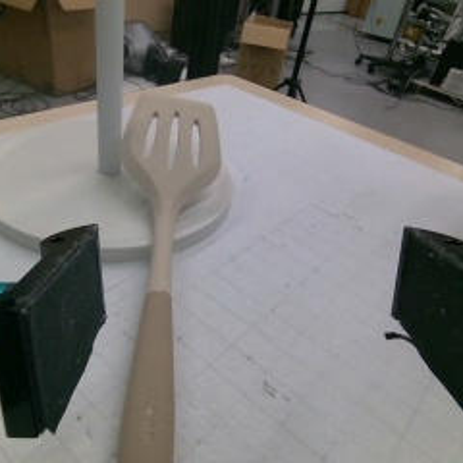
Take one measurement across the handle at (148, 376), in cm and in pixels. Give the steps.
Physical size ≈ 2.0 cm
Edge pixels: (130, 376), (173, 378)
Size in pixels = sqrt((173 - 130)^2 + (378 - 376)^2) = 43 px
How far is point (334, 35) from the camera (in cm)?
415.1
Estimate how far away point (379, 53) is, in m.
3.69
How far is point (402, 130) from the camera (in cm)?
243.2
